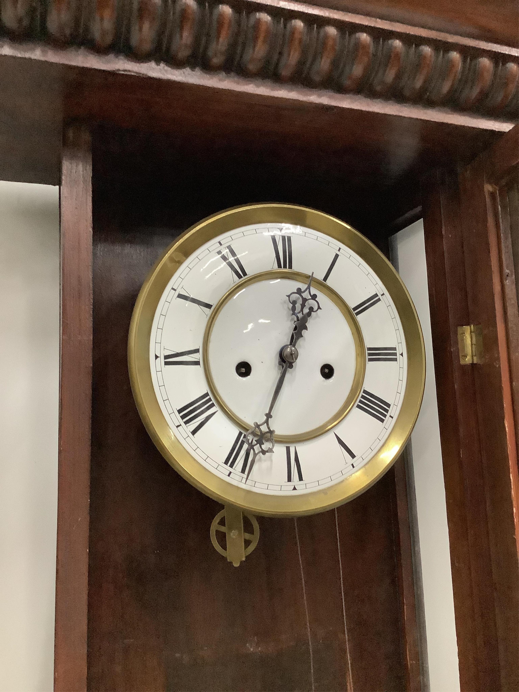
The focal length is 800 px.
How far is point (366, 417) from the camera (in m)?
0.476
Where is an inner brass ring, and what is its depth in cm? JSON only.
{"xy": [344, 313], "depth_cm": 48.7}
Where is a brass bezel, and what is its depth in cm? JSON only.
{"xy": [153, 405], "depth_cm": 44.3}
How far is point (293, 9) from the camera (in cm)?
39.5
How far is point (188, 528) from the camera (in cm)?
51.8
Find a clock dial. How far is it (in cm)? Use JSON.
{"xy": [277, 359], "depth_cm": 47.1}
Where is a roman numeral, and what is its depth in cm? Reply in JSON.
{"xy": [196, 412], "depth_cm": 45.2}
